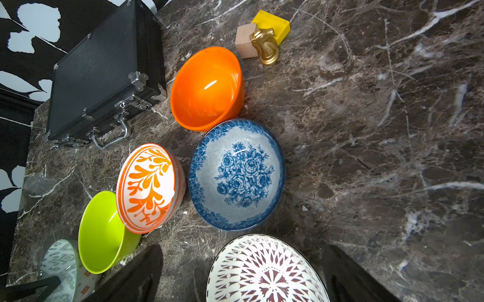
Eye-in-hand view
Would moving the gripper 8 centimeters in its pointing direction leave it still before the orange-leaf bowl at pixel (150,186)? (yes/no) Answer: Yes
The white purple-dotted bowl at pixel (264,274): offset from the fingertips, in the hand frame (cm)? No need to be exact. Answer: 3 centimeters to the right / 11 centimeters down / 5 centimeters forward
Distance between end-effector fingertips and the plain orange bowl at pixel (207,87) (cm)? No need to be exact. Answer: 23 centimeters
